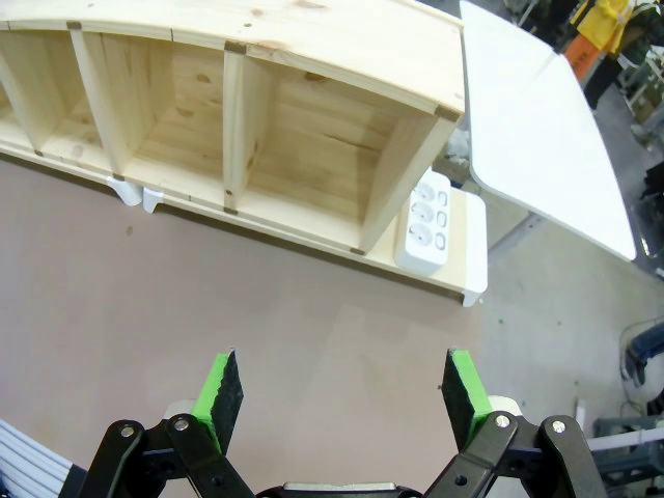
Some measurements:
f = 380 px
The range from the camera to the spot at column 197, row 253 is 0.538 meters.
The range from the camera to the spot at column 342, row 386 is 0.504 meters.
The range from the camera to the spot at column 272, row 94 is 0.480 meters.
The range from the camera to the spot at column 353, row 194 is 0.564 meters.
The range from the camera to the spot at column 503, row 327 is 1.719 meters.
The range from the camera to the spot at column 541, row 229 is 2.094 meters.
